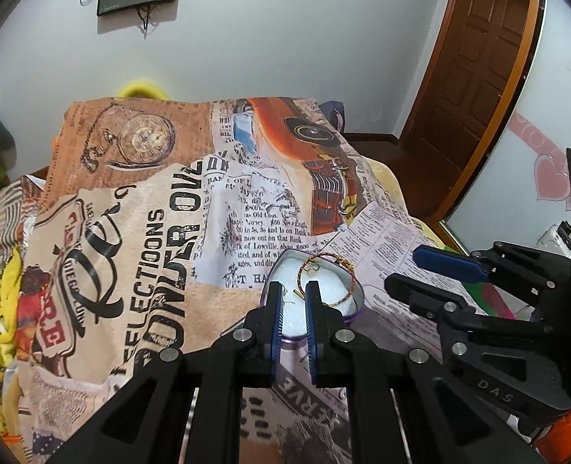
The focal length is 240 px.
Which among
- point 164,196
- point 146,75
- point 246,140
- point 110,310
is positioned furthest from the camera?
point 146,75

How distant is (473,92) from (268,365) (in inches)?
79.73

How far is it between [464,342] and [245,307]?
20.0 cm

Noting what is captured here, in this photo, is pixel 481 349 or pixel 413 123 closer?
pixel 481 349

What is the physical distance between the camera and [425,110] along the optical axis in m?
1.579

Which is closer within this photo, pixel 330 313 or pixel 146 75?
pixel 330 313

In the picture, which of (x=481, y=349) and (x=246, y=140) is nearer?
(x=481, y=349)

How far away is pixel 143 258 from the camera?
23.2cm

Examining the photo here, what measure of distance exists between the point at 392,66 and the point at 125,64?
1.813 metres

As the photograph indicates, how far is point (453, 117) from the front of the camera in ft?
4.449

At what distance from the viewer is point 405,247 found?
31.0 cm

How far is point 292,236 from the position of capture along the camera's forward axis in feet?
0.982

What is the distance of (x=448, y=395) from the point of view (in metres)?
0.045

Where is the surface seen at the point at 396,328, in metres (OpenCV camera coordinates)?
(0.117, 0.104, 0.223)

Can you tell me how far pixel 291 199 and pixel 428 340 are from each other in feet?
0.816

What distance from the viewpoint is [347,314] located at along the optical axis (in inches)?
8.09

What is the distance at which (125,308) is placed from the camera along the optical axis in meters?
0.182

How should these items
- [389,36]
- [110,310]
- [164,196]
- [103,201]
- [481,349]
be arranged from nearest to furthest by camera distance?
[481,349] → [110,310] → [164,196] → [103,201] → [389,36]

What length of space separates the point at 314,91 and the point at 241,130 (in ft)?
3.500

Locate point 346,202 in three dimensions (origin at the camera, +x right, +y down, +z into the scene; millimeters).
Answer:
(98, -47, 377)

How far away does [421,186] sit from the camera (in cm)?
162.6

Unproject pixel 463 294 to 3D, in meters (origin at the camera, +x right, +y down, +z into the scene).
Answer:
(0.246, 0.088, 0.258)

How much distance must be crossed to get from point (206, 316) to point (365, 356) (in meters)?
0.181
